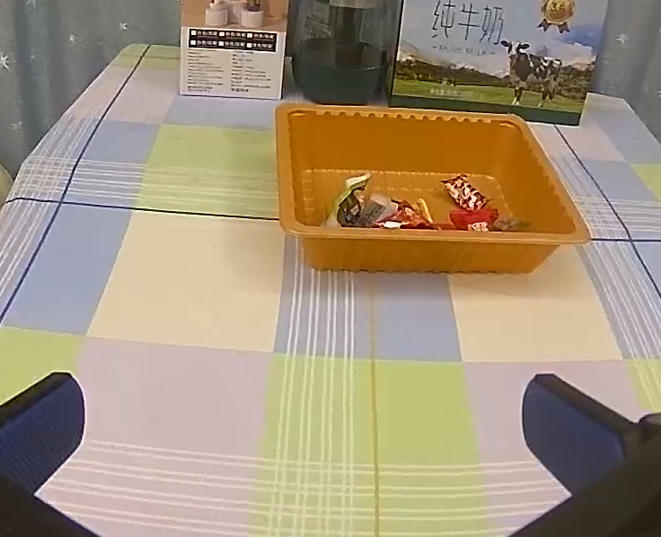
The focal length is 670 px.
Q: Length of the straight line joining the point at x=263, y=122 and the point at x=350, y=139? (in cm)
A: about 14.4 centimeters
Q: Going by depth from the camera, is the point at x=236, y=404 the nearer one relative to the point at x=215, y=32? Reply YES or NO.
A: YES
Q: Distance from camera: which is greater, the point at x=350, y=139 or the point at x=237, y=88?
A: the point at x=237, y=88
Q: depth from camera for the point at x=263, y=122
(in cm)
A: about 78.9 centimeters
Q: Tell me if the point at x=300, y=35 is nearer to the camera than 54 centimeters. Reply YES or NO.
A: NO
